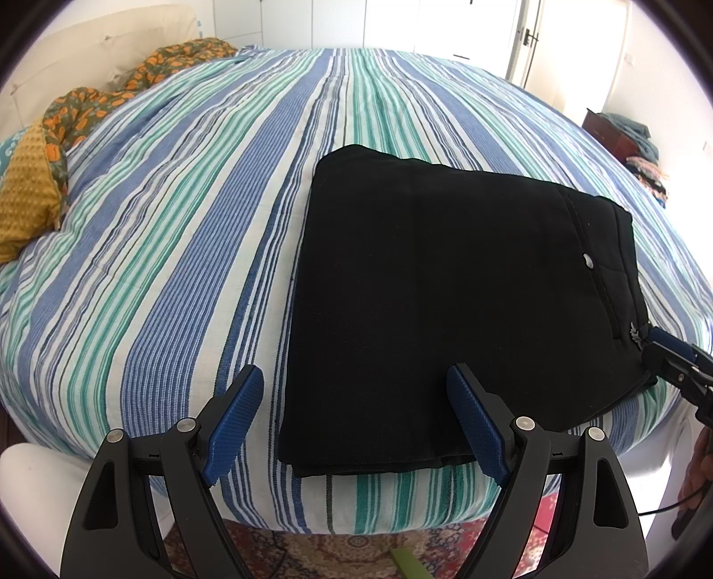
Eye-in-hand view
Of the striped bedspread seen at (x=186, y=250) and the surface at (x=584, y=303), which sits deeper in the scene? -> The striped bedspread seen at (x=186, y=250)
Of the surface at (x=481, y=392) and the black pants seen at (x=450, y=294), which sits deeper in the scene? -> The black pants seen at (x=450, y=294)
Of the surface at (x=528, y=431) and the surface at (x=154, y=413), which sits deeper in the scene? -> The surface at (x=154, y=413)
